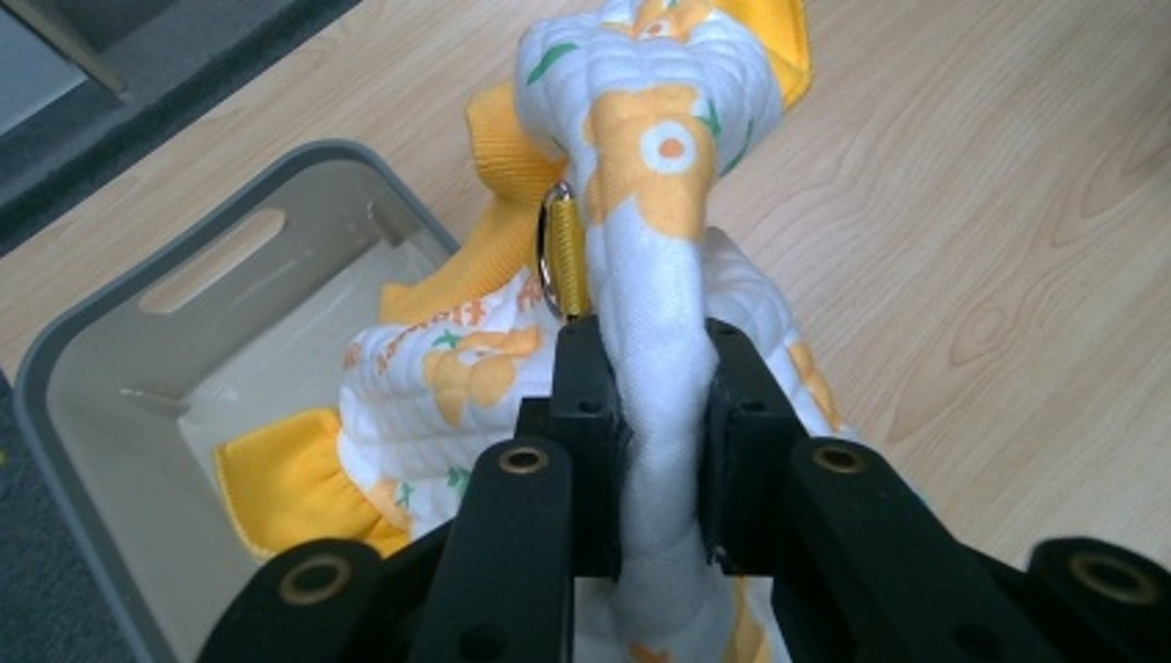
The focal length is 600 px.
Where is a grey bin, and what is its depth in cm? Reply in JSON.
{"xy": [197, 352], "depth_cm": 33.4}
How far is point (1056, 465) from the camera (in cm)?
29.8
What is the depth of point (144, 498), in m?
0.28
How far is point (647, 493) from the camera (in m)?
0.08
